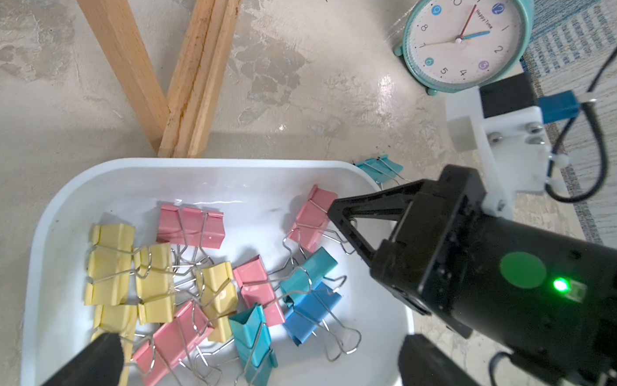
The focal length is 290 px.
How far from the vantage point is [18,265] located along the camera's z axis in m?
0.17

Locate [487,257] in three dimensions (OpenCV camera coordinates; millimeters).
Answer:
(84, 29, 158)

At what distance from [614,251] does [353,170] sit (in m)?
0.14

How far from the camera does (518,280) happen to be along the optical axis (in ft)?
0.49

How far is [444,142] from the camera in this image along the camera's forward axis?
0.41 meters

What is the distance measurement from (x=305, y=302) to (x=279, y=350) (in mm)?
42

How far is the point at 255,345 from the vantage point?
213 mm

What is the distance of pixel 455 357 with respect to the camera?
344 mm

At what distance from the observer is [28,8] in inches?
7.79

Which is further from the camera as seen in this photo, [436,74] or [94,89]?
[436,74]

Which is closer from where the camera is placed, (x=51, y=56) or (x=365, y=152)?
(x=51, y=56)

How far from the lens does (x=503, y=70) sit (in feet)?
1.15

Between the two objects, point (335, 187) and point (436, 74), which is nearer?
point (335, 187)

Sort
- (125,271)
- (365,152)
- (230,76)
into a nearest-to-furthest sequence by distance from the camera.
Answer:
(125,271), (230,76), (365,152)

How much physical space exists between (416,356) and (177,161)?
0.15 meters

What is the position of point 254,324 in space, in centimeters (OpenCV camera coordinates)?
(-4.2, 9.1, 21.9)

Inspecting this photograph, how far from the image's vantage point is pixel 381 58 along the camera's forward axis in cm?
38.9

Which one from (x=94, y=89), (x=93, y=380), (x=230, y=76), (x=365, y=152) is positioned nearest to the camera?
(x=93, y=380)

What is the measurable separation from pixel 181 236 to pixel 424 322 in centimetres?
26.3

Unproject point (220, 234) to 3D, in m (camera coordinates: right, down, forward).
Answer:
(-0.070, 0.030, 0.223)

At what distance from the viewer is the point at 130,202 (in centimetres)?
20.6

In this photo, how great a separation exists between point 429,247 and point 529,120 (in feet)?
0.31

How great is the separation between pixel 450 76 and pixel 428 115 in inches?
1.89
